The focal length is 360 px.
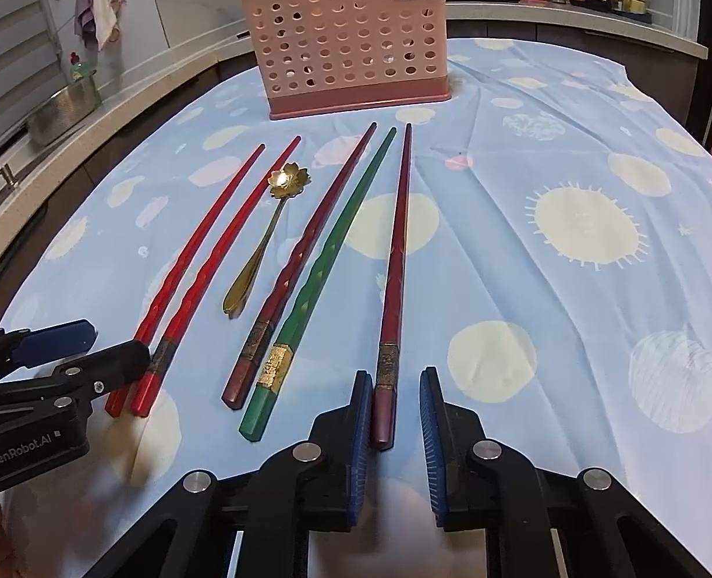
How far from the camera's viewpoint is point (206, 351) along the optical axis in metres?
0.155

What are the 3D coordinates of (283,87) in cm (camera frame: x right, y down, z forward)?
(-7.8, -20.0, 31.6)

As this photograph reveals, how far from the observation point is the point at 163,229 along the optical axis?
237 millimetres

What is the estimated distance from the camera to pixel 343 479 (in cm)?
6.8

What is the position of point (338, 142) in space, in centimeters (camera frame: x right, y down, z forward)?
(-1.6, -11.4, 26.6)

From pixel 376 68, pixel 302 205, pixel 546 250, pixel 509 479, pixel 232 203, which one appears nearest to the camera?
pixel 509 479

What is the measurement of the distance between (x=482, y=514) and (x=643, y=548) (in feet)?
0.114

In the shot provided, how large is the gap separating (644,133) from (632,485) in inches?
11.97

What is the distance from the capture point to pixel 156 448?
0.411 ft

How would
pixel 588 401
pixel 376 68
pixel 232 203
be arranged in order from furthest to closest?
pixel 376 68
pixel 232 203
pixel 588 401

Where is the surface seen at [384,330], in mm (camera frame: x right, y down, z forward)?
(11, 16, 142)

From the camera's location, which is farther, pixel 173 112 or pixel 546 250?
pixel 173 112

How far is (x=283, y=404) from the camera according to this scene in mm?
131

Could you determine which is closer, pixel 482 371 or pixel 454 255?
pixel 482 371

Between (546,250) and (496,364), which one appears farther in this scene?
(546,250)

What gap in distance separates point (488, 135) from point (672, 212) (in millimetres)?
144

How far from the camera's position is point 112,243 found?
0.248 metres

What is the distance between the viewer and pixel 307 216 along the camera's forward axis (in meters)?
0.207

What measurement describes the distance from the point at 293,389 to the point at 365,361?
3.0 centimetres

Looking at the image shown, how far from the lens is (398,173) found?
0.724ft

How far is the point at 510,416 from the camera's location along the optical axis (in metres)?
0.110

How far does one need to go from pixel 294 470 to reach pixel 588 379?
0.107 metres

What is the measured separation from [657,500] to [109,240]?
0.375m
